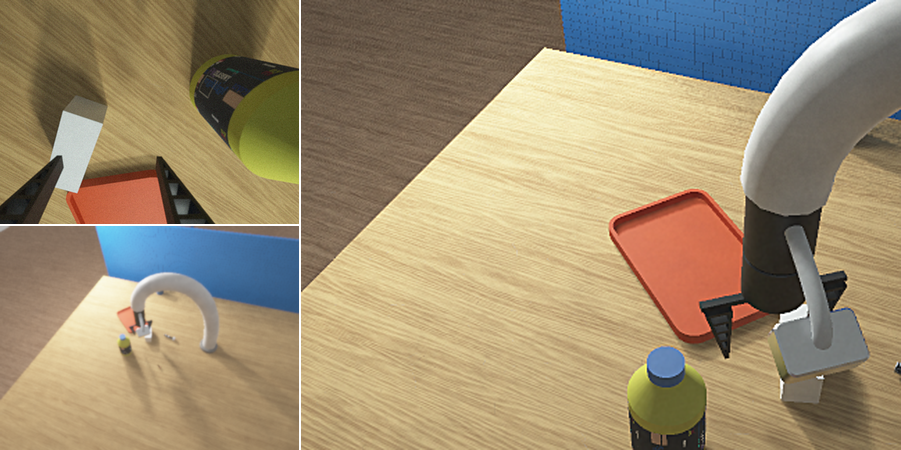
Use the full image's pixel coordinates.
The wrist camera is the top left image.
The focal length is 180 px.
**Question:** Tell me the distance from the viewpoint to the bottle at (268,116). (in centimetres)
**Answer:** 9.4 cm or so.

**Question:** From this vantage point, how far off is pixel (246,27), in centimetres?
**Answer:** The depth is 16.7 cm.

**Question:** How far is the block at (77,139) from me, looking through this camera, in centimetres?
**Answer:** Somewhere near 15.1 cm.

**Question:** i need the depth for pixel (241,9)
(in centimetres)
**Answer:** Its depth is about 16.1 cm.

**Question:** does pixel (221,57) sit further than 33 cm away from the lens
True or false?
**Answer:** false

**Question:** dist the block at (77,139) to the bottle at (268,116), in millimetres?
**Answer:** Roughly 136 mm in a straight line.

